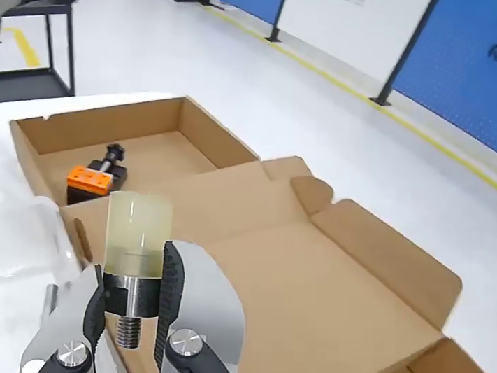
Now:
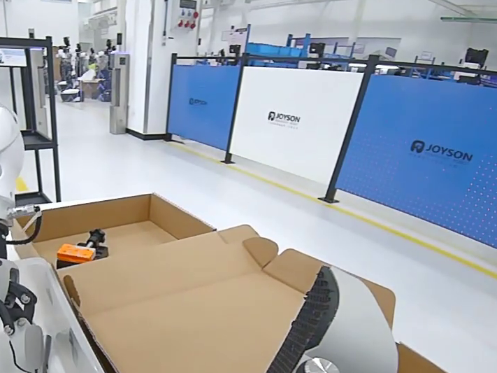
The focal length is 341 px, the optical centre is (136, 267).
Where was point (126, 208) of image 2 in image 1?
[152, 114]
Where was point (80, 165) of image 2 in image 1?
[99, 32]
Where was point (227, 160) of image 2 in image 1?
[273, 37]
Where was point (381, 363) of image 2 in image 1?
moved
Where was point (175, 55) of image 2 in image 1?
out of view
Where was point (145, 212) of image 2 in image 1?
[174, 120]
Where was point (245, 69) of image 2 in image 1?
out of view
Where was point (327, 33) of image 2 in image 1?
out of view
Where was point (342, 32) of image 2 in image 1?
out of view
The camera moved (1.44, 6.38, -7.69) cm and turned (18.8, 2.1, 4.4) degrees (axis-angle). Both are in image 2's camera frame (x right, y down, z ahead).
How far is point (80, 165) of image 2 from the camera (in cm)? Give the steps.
Same point in image 1: (99, 32)
Lens distortion: too large to triangulate
Depth ≈ 384.3 cm
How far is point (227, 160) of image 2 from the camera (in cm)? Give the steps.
Same point in image 1: (273, 37)
Lens distortion: too large to triangulate
Depth ≈ 407.0 cm
